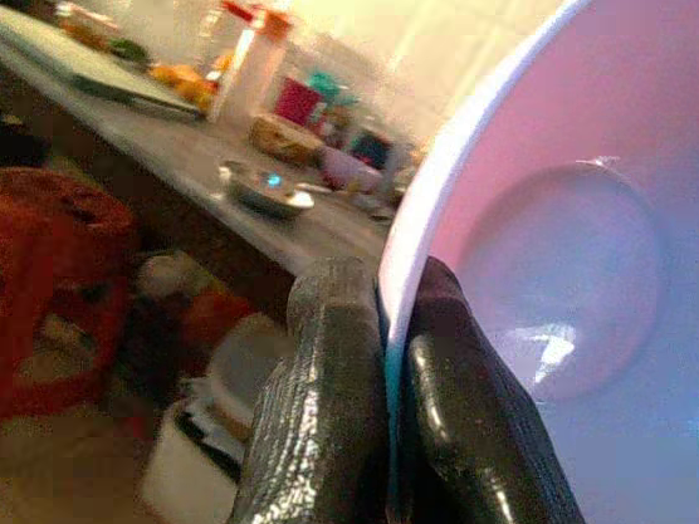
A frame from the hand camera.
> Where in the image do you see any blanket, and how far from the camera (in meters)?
No blanket in view, so I can't say.
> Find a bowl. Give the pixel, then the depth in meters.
x=573, y=269, 0.136 m
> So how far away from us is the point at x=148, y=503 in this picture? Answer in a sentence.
Looking through the camera, the point at x=148, y=503 is about 0.957 m away.
